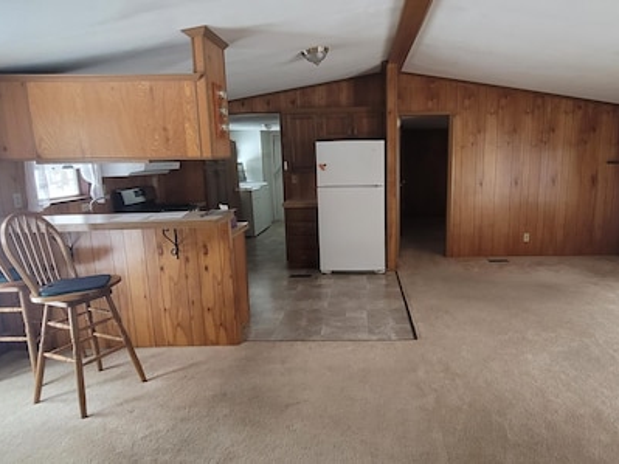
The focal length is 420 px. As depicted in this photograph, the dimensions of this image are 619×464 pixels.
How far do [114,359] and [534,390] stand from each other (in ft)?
8.37

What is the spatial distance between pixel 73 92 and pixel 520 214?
468cm

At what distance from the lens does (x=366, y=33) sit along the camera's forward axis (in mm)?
3219

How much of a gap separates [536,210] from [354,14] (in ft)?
11.7

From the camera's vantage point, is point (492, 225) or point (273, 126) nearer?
point (492, 225)

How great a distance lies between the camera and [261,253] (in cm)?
585

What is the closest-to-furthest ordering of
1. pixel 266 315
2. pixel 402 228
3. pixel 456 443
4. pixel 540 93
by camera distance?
pixel 456 443, pixel 266 315, pixel 540 93, pixel 402 228

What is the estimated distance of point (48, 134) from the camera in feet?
9.23

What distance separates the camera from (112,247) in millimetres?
2958

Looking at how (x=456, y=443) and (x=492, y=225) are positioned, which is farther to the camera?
(x=492, y=225)

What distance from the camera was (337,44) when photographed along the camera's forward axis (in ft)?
11.2

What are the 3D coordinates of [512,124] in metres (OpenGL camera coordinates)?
(2.44, 1.28, -4.82)

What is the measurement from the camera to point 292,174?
5175 mm

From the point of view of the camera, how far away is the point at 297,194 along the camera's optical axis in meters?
5.24

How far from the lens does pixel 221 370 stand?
2664 millimetres

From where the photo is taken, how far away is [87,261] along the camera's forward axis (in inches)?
118

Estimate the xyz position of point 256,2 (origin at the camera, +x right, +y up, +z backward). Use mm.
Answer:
(-266, 1212, -2284)

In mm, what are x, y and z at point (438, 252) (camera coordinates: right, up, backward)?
(1728, -267, -5474)

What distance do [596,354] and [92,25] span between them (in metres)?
3.42

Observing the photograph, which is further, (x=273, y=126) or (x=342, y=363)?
(x=273, y=126)

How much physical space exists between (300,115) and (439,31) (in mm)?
2210

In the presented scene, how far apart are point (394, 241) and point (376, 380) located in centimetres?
250

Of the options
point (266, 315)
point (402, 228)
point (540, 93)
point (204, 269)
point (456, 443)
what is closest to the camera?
point (456, 443)
